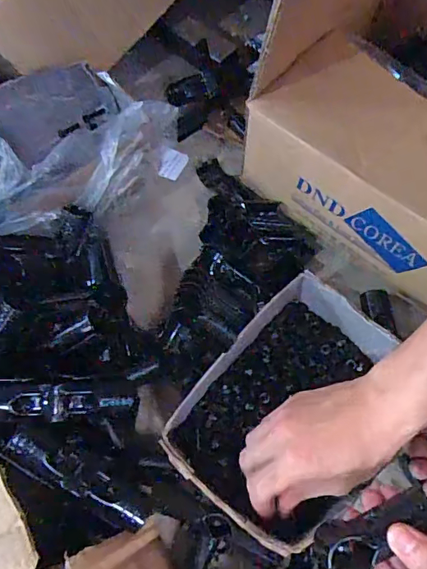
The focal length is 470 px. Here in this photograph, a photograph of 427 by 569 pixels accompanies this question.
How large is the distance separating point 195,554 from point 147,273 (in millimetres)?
304

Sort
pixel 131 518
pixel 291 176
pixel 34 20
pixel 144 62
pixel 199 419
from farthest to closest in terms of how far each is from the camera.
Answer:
pixel 144 62 > pixel 34 20 > pixel 291 176 > pixel 199 419 > pixel 131 518

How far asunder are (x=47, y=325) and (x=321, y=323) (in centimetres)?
27.5

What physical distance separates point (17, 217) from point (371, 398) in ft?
1.26

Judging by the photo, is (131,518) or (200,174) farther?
(200,174)

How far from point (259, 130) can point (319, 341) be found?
0.22 m

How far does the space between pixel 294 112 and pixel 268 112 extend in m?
0.03

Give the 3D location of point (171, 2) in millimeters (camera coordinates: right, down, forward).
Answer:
(-60, -399, 667)

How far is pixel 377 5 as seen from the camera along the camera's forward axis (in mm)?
549

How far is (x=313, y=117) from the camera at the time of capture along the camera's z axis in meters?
0.47

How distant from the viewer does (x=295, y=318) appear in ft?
1.59

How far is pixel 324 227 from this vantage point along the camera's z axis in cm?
50.8

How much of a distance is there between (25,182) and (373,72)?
0.37 m

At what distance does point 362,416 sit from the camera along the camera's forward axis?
0.34 m

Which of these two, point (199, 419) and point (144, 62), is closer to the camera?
point (199, 419)

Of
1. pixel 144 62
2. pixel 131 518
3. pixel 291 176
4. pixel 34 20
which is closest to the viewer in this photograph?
pixel 131 518

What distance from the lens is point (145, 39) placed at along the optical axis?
641 mm

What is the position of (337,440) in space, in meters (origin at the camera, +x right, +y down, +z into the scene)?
(0.092, 0.116, 0.344)

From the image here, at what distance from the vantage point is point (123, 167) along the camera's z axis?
1.677ft

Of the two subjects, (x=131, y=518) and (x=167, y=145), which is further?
(x=167, y=145)

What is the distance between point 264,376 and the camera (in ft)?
1.52

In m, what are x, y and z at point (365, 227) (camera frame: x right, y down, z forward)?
(0.151, -0.056, 0.464)

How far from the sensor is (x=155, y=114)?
528 millimetres
